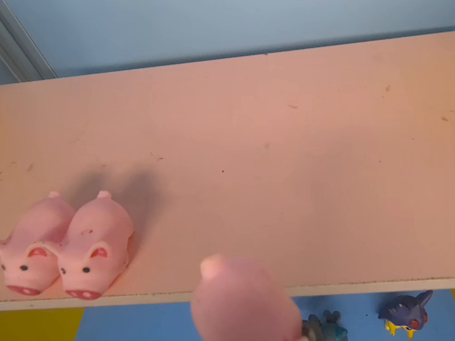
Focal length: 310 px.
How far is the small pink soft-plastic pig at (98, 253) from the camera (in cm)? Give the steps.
Physical size ≈ 3.5 cm
Opposite edges: (69, 224), (119, 274)
Apparent size = sqrt((119 - 69)^2 + (274 - 224)^2) = 71 px
Depth = focal length * physical size / apparent size = 310 * 3.5 / 71 = 15.3 cm
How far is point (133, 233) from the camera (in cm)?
17.6
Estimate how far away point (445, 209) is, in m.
0.16
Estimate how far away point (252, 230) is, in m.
0.17
